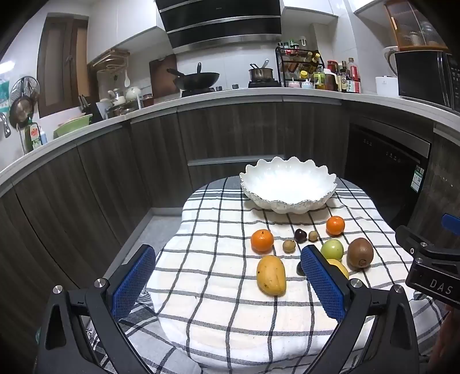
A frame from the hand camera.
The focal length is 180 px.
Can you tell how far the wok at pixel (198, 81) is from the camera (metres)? Along the camera's viewing axis, the wok at pixel (198, 81) is 0.979 metres out.
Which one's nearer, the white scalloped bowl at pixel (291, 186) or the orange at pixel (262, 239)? For the white scalloped bowl at pixel (291, 186) versus the orange at pixel (262, 239), closer to the camera is the orange.
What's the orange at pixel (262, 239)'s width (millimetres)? The orange at pixel (262, 239) has a width of 46 millimetres.
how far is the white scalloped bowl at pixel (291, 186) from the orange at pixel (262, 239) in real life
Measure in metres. A straight line from the orange at pixel (262, 239) to the white scalloped bowl at pixel (291, 186) would be 0.288 metres long.
